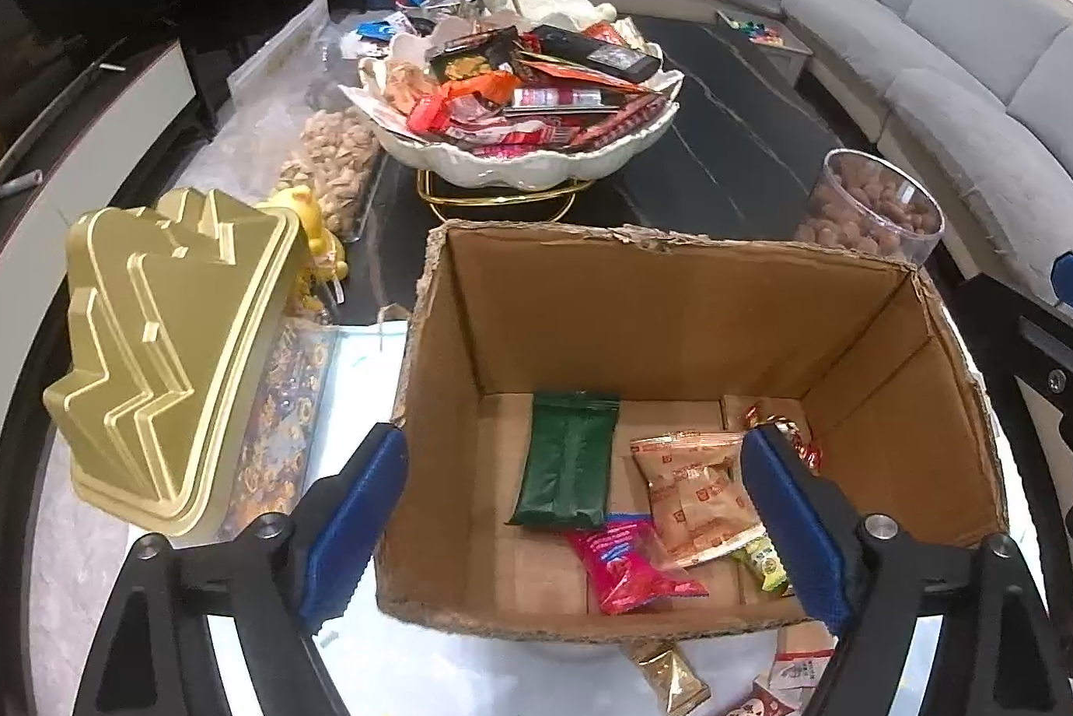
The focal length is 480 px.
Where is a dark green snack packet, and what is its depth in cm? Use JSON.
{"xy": [564, 486], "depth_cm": 24.6}
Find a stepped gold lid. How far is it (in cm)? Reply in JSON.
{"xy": [180, 289], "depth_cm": 17.5}
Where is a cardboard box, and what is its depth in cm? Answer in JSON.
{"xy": [677, 324], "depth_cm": 23.5}
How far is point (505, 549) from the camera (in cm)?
24.1
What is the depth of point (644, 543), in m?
0.23
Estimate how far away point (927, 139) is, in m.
0.83
